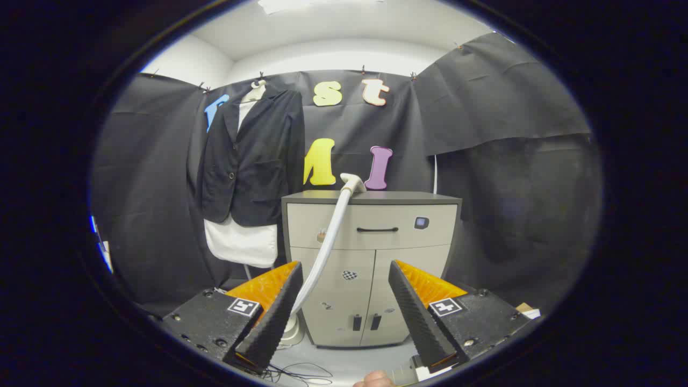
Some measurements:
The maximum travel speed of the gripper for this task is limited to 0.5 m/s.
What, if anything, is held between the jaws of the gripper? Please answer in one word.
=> Nothing
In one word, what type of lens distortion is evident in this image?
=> Fisheye
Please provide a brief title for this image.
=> Gripper facing a garment steamer and hanging jacket
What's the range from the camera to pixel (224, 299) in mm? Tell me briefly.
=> The depth is 63 mm.
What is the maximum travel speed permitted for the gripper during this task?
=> 0.5 m/s
